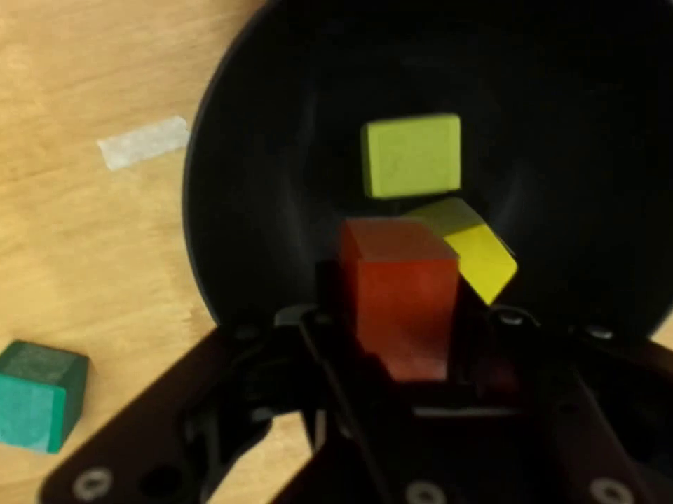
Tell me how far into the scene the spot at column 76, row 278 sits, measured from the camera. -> 237mm
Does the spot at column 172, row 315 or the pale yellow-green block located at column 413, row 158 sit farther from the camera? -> the spot at column 172, row 315
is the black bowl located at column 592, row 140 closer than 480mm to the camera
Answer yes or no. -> yes
